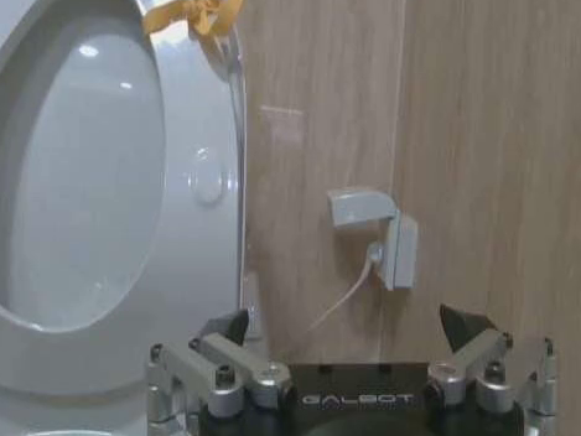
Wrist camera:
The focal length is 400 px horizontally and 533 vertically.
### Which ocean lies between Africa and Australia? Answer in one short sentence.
The Indian Ocean lies between Africa and Australia.

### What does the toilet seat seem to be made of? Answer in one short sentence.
It seems to be made of glossy plastic.

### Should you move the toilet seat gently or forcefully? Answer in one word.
Gently

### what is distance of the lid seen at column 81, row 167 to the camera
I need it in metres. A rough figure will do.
0.49 metres

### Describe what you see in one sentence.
My black and silver gripper, marked GALBOT, is in front of a raised white toilet seat with a yellow-orange strip tied to it, next to a wood-patterned wall with a small white fixture on it.

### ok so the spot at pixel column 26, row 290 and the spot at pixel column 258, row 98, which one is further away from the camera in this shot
the spot at pixel column 258, row 98

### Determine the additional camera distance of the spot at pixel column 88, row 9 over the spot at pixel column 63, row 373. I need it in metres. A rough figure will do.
0.09 metres

